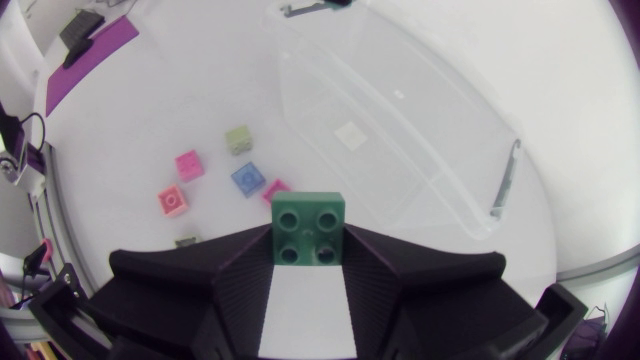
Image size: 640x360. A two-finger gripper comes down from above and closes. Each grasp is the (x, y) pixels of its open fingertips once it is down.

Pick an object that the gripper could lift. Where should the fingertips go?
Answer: [[159, 212], [192, 193]]

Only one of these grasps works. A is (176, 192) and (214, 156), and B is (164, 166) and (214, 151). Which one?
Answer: B

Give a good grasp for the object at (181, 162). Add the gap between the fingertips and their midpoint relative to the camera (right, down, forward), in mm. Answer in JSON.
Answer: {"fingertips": [[174, 176], [207, 159]], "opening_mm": 53, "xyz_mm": [-162, -1, 278]}

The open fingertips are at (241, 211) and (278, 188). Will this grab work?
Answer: No

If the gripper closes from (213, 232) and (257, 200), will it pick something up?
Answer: No

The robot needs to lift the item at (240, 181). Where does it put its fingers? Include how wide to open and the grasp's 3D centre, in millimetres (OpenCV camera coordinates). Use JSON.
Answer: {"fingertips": [[232, 194], [266, 170]], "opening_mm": 54, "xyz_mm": [-79, 18, 284]}

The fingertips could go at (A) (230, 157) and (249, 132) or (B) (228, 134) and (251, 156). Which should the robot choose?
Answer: B

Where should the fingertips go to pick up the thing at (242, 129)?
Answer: [[220, 136], [245, 164]]

